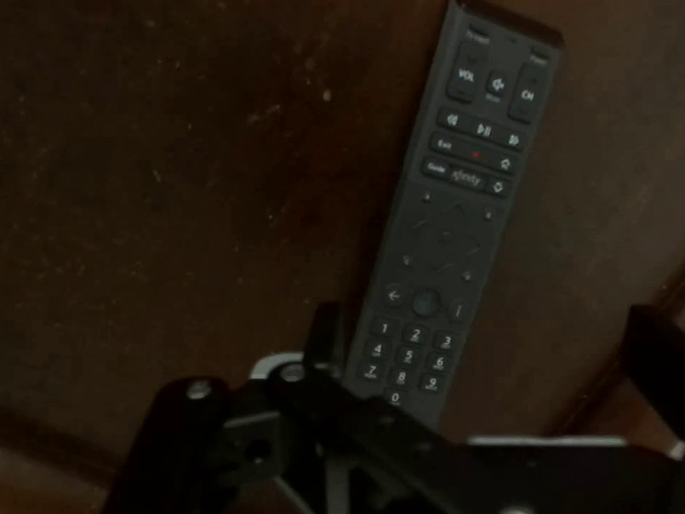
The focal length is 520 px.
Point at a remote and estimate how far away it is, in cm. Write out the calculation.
Location: (459, 228)
Opposite edges: (394, 196), (503, 228)
Span in the image = sqrt((503 - 394)^2 + (228 - 196)^2) = 114 px
True span: about 4.4 cm
Distance from the camera = focal length * true span / span in the image = 520 * 4.4 / 114 = 20.1 cm
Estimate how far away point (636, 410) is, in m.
0.25
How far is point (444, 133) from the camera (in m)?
0.19
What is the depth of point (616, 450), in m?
0.09
